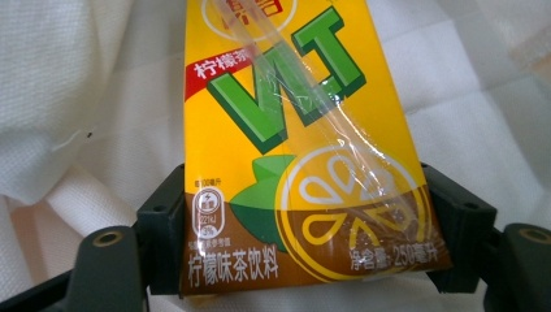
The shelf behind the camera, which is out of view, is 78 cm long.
how far is pixel (420, 255) from the yellow lemon-tea carton at (293, 117) in real life Answer: I get 1.7 inches.
The yellow lemon-tea carton at (293, 117) is how far from the camera? Answer: I'd say 2.8 inches.
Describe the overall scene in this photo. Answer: A yellow and brown drink carton with green lettering and a lemon slice design lies in front of a black gripper, with a jaw on either side of its lower end. A clear-wrapped straw runs diagonally across the front of the carton. White fabric fills the background.
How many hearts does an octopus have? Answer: Three hearts
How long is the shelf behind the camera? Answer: The shelf behind the camera is 78 cm long.
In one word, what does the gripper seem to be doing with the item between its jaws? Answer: Grasping
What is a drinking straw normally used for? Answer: It is used for sipping a drink from a container.
